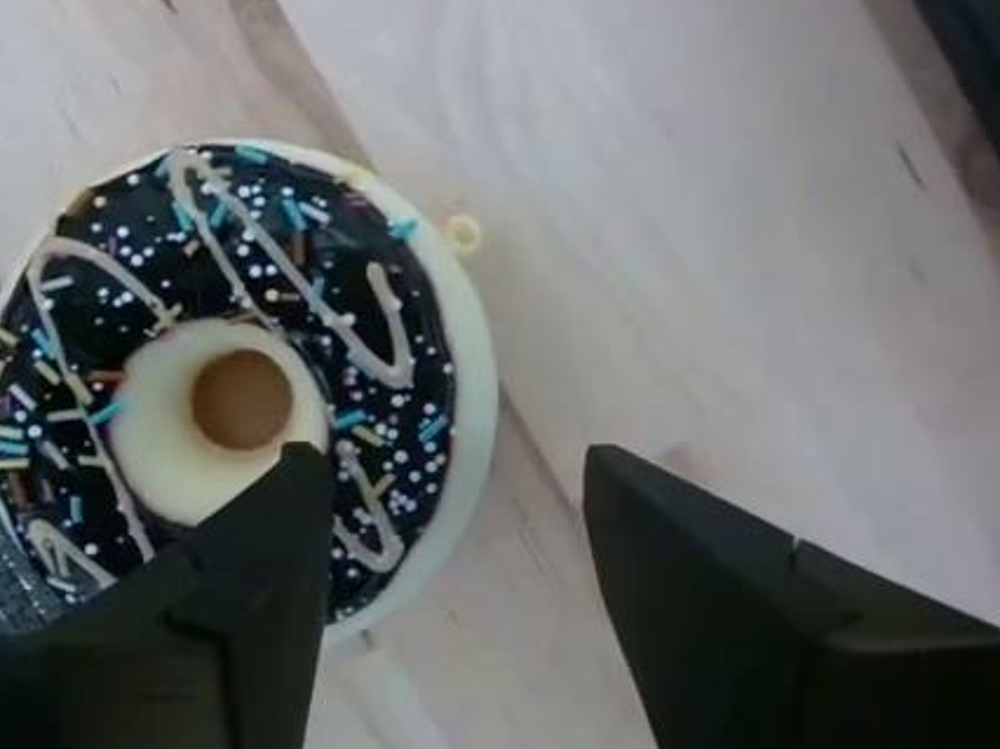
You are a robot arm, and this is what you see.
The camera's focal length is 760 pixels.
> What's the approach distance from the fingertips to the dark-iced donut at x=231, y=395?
1.2 cm
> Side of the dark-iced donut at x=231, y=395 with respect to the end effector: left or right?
left
